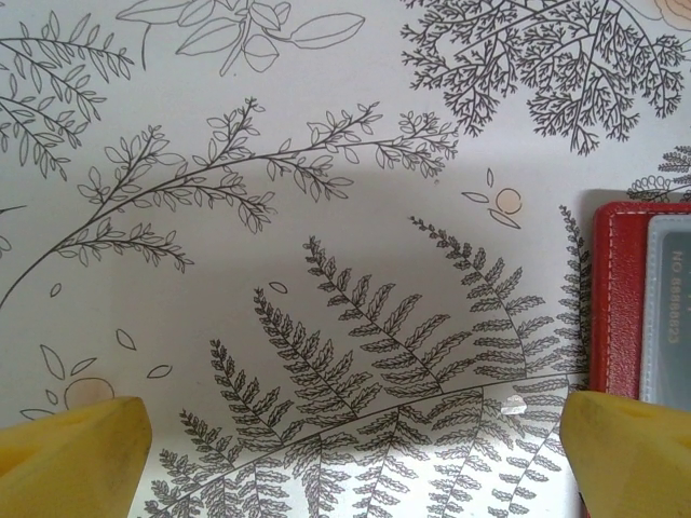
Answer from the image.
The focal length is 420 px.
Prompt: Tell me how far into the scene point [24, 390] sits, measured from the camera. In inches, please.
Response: 4.3in.

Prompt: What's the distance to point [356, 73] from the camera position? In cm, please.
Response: 11.3cm.

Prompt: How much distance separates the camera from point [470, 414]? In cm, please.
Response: 11.9cm.

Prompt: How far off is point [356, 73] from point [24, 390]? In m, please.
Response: 0.122m.

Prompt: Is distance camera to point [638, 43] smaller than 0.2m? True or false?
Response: True.

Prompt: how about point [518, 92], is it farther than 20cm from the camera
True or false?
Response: False.

